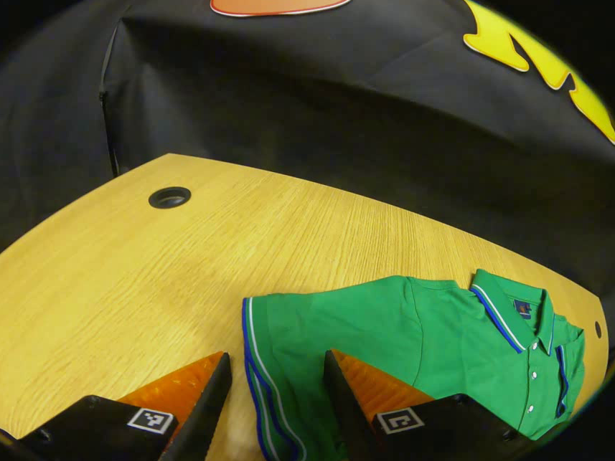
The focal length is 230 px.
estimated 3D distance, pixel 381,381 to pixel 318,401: 4.5 cm
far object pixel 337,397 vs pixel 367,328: pixel 367,328
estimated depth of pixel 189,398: 6.3 cm
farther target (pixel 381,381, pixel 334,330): pixel 334,330
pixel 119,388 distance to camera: 7.4 cm
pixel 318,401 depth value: 10.2 cm
